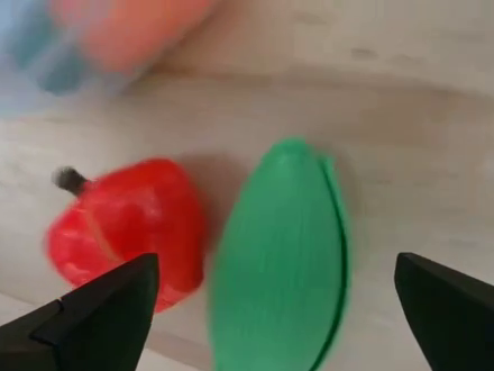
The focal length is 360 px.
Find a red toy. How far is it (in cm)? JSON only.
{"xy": [135, 214], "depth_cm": 12.8}
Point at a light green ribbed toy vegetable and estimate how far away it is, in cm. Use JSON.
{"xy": [280, 277], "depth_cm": 11.2}
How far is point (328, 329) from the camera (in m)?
0.119
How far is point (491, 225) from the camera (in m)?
0.124
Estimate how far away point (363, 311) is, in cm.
14.7
